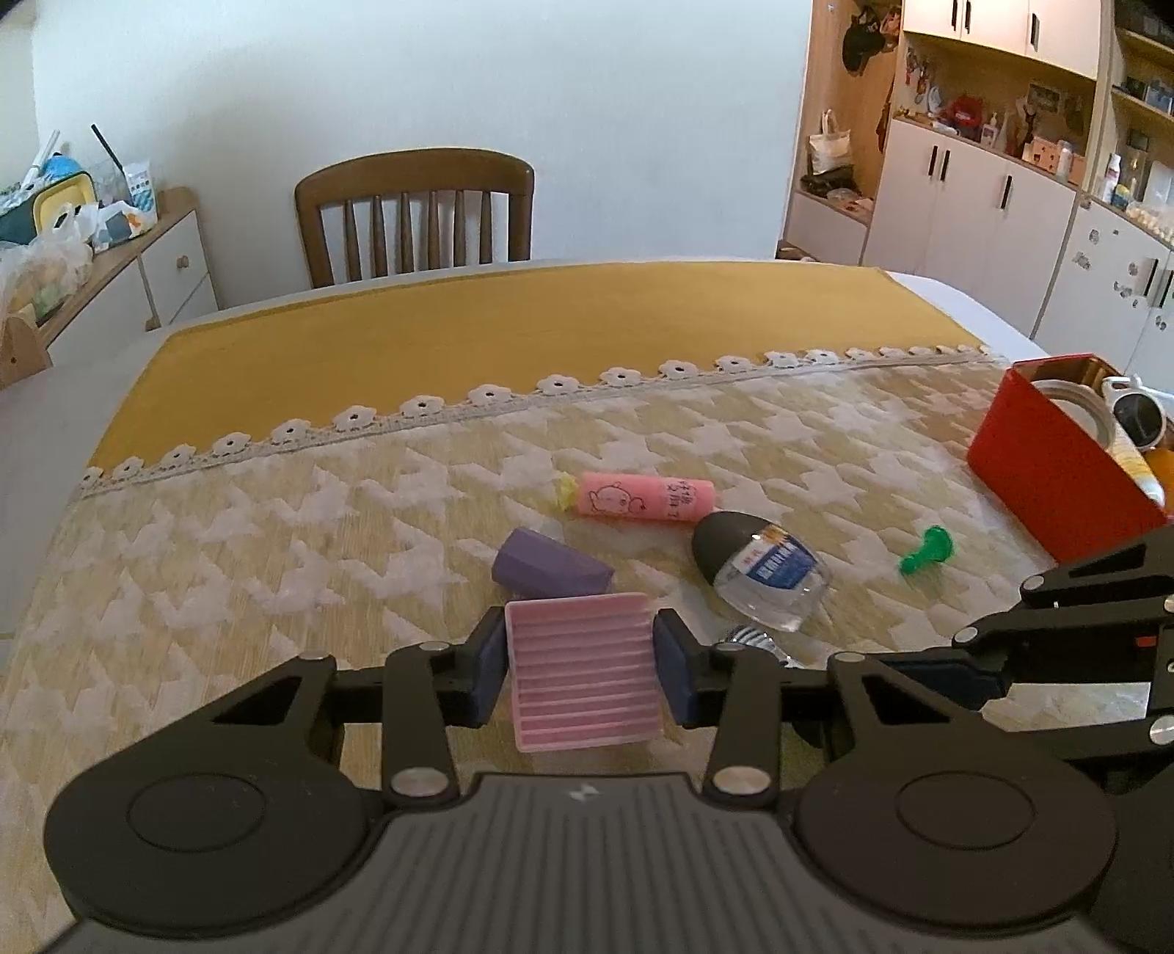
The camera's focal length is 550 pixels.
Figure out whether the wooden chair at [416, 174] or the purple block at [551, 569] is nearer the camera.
the purple block
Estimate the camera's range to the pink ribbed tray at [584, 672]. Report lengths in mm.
142 mm
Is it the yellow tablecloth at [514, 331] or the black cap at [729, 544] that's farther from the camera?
the yellow tablecloth
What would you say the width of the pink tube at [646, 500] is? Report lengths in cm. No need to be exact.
2 cm
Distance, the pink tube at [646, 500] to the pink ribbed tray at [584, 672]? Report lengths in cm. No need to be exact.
8 cm
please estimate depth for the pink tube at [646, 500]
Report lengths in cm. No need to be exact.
21 cm
